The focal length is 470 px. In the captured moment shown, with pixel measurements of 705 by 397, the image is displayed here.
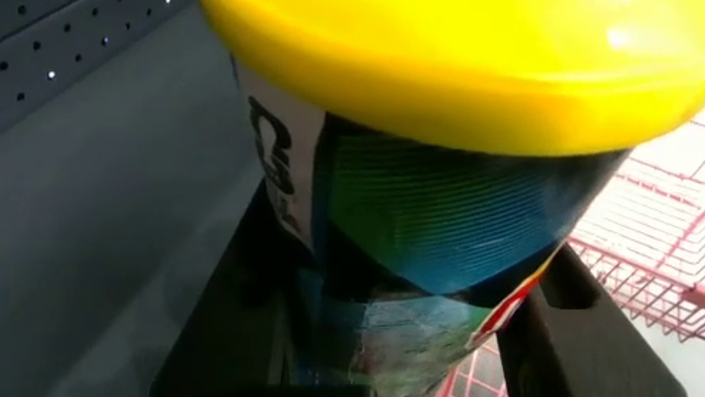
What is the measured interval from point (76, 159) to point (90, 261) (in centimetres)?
7.7

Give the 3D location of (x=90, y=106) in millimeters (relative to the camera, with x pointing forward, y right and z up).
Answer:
(314, -177, 62)

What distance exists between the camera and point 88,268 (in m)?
0.242

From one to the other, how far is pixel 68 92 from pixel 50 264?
0.447ft

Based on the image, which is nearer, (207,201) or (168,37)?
(207,201)

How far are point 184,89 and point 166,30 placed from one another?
0.071 metres

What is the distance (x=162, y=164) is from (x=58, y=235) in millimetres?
69

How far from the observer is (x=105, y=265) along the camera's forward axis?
9.59 inches

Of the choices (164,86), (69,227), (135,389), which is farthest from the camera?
(164,86)

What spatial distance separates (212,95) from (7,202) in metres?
0.142

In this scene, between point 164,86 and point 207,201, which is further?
point 164,86

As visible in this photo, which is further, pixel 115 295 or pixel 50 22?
pixel 50 22

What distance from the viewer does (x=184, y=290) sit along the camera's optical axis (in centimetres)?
23.9

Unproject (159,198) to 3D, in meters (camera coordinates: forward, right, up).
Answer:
(0.272, -0.112, 0.000)

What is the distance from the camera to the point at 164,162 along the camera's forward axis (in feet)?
0.951

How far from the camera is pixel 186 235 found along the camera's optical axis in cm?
25.8

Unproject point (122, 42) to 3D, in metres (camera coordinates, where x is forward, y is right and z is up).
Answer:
(0.340, -0.170, 0.115)

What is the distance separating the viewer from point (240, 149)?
0.300m

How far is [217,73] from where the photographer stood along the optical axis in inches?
13.95

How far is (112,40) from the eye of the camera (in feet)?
1.091

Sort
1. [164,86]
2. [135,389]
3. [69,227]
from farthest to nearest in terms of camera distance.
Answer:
[164,86]
[69,227]
[135,389]

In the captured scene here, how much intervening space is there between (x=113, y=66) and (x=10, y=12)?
7.7 centimetres

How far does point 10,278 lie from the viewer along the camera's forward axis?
23.5 centimetres
